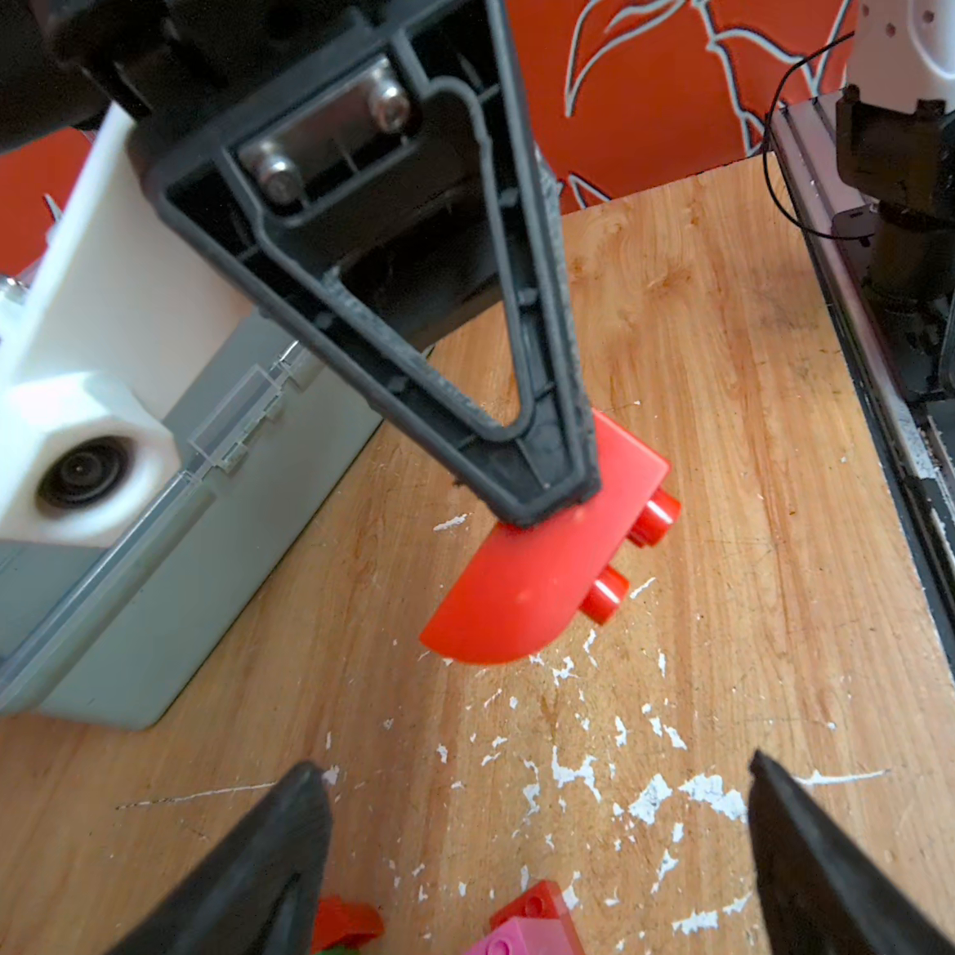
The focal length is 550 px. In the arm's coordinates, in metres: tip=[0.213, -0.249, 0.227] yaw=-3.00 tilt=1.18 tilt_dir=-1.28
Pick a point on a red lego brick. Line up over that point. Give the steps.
Red lego brick: pixel (540, 577)
Where the gripper would land: (693, 889)
Error right in the picture: about 0.010 m (measured parallel to the ground, though from here the point appears left of the landing spot)
Error up in the picture: about 0.027 m
Picture right, in the arm's axes = (cos(yaw), sin(yaw)) = (cos(-3.00), sin(-3.00)) = (-0.990, -0.141)
Picture up, in the arm's axes = (-sin(yaw), cos(yaw)) = (0.141, -0.990)
Move = error right * picture right + error up * picture up = 0.010 * (-0.990, -0.141) + 0.027 * (0.141, -0.990) = (-0.006, -0.028) m
New position = tip + move = (0.213, -0.249) + (-0.006, -0.028) = (0.207, -0.277) m
Distance to move = sqrt((-0.006)^2 + (-0.028)^2) = 0.029 m
Lined up already (within 0.02 m)? 0.029 >= 0.02, so no
